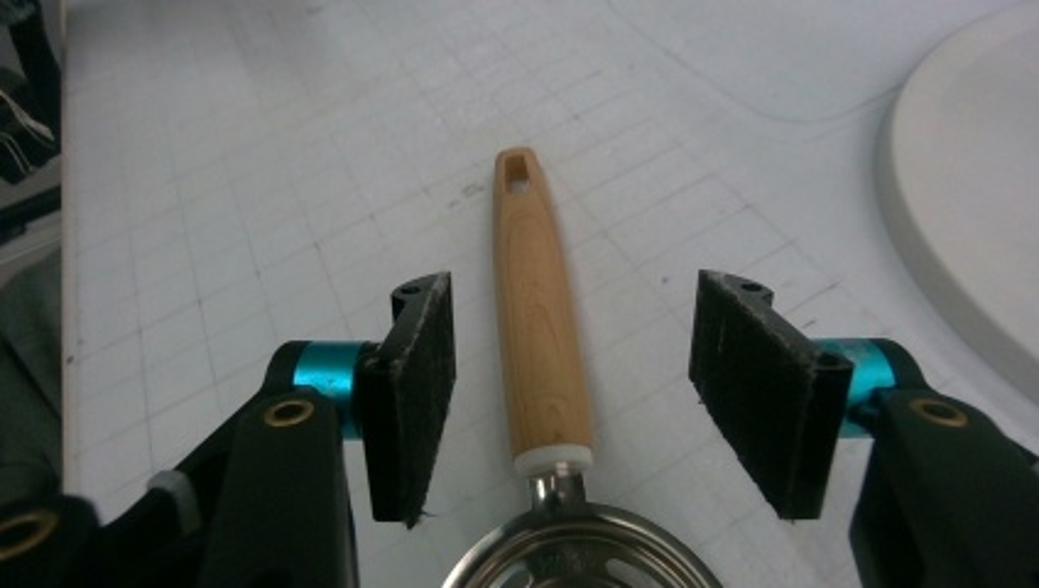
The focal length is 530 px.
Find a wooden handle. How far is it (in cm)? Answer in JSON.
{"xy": [547, 395], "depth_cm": 13.7}
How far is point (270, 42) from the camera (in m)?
0.298
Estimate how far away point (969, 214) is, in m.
0.157
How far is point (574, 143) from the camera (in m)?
0.215
